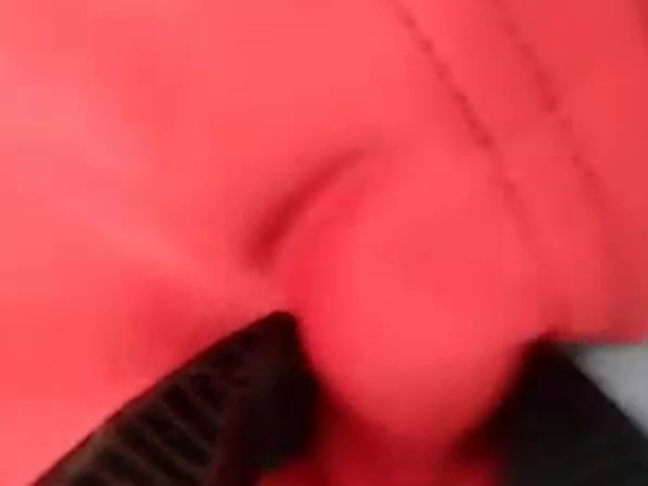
From where this photo was taken, how far away is the surface at (274, 389) in cm? Tell me briefly. -> Depth: 11.9 cm.
In this picture, how far from the camera is the surface at (226, 369) in cm? Tell me briefly. -> Around 11.7 cm.
Quick one: depth of the surface at (449, 441) in cm? Tell me briefly. -> Somewhere near 11.9 cm.
distance camera the surface at (265, 435)
I need it in cm. Tell me briefly. -> Roughly 12.0 cm.
How far apart, point to point, are the surface at (265, 435) and the surface at (226, 369) in cm? Tell me briefly. -> Close to 1.0 cm.
